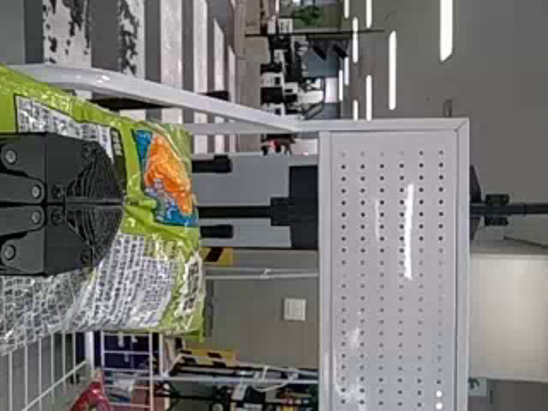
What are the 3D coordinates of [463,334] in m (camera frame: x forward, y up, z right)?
(0.498, -0.168, 0.245)

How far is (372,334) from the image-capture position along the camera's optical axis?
0.506 metres

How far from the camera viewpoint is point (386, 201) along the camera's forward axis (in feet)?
1.639

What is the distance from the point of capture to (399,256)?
50.3cm

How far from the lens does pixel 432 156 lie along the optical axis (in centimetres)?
49.3

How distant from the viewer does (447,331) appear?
1.640 ft

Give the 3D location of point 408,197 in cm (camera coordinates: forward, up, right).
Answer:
(49.8, 1.0, 17.4)

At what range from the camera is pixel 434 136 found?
49.1cm

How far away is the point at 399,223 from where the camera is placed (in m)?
0.500

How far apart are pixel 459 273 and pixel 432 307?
5.7cm

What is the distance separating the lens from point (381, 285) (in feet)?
1.661

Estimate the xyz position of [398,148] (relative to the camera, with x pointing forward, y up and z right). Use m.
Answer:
(0.493, 0.075, 0.160)

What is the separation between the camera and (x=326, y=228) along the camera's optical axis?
19.85 inches
